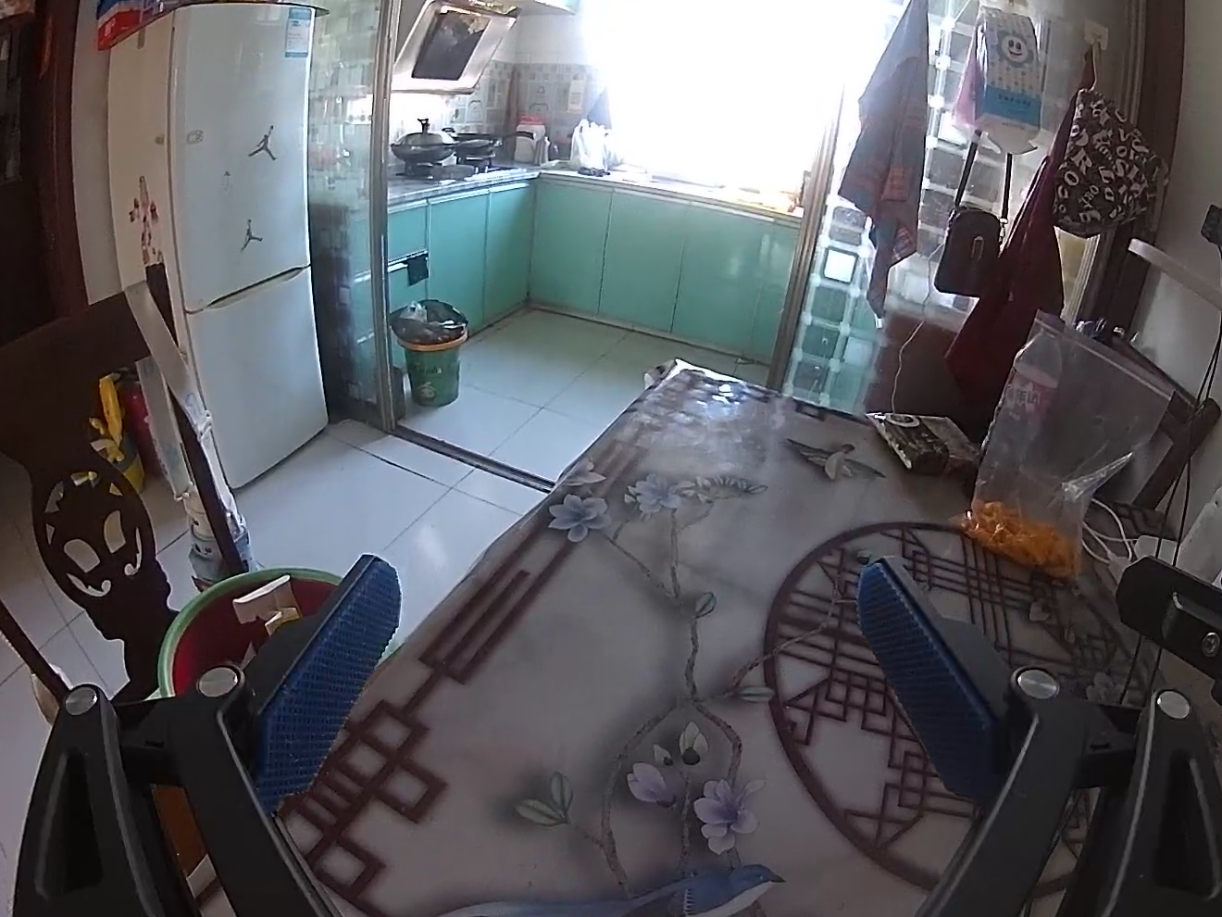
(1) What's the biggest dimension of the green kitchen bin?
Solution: around 0.40 m
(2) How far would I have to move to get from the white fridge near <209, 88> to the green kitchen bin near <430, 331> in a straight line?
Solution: around 1.20 m
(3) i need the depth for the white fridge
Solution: around 0.99 m
